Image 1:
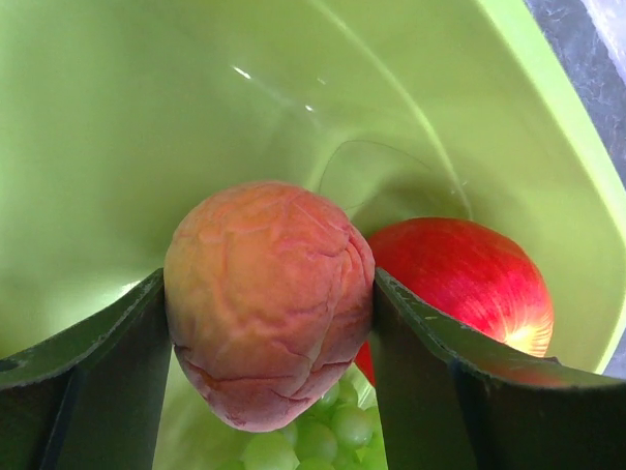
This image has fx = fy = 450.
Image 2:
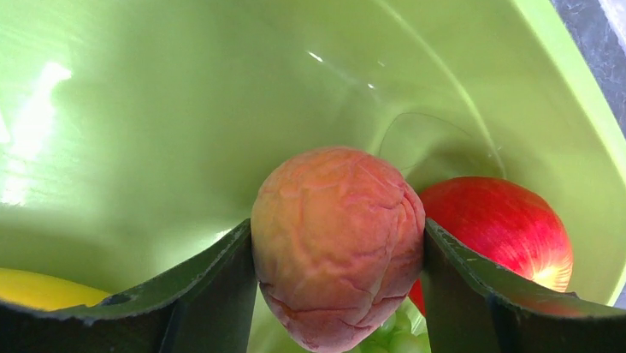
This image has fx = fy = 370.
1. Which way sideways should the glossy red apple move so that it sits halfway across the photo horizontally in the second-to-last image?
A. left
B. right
A
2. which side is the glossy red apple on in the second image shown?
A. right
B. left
A
